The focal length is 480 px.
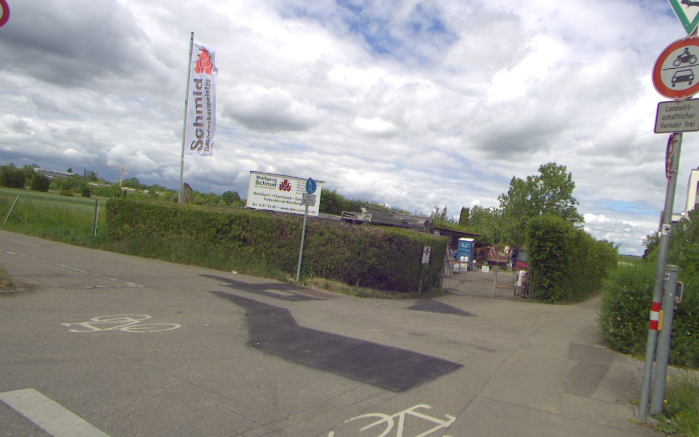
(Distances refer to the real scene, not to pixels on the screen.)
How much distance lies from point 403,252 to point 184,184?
41.8ft

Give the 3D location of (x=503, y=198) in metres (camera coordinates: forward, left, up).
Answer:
(55.13, -18.08, 2.30)

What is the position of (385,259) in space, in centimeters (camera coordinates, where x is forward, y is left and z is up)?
(1434, -107, -118)

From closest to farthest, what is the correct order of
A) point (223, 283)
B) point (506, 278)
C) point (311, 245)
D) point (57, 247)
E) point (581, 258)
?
point (223, 283) < point (311, 245) < point (57, 247) < point (581, 258) < point (506, 278)

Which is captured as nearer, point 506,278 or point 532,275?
point 532,275

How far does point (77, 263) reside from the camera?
13032mm

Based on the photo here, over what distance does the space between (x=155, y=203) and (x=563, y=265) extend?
54.1 ft

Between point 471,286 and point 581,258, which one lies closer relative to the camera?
point 581,258

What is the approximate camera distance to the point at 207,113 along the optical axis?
18436 mm

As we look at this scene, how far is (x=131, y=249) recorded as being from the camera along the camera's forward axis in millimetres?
17145

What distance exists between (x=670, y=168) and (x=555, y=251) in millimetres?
16033

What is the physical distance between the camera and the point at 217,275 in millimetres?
13778

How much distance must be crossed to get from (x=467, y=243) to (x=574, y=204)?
17.4m

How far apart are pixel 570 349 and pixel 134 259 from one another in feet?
44.0

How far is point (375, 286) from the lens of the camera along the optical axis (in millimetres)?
14704

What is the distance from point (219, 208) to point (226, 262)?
12.5 feet

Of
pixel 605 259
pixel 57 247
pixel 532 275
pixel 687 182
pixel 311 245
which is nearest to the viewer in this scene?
pixel 311 245

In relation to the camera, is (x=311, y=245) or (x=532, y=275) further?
(x=532, y=275)

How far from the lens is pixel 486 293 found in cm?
2226

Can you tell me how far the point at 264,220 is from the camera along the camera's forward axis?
14.5 meters

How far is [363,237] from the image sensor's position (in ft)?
45.4

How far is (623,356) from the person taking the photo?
812 cm

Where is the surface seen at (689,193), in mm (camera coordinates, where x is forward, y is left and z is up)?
(54602, -40820, 2935)
